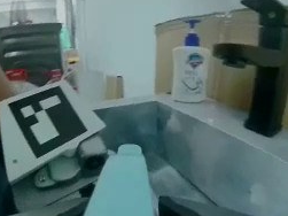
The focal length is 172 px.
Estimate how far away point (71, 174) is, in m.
0.14
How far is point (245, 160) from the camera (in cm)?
20.2
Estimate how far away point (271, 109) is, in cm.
19.9
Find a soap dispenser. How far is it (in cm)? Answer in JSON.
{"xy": [188, 73], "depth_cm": 33.9}
